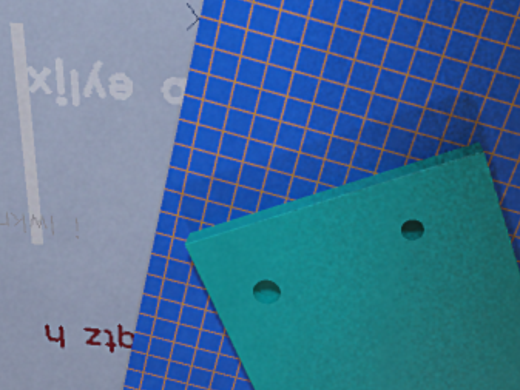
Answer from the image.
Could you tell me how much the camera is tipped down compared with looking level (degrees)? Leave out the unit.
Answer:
65
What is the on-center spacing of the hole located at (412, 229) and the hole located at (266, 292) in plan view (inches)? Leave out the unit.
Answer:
2.6
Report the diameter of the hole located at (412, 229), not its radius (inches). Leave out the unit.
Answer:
0.4
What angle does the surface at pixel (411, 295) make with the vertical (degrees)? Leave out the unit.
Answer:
90
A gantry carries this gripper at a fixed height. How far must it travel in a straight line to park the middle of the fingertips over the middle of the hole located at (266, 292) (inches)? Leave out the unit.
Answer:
2.6
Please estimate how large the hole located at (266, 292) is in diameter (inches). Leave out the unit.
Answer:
0.5
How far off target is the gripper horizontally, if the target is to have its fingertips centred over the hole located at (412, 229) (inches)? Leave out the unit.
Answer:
1.6
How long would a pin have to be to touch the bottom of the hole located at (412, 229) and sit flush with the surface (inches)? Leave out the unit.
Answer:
0.3
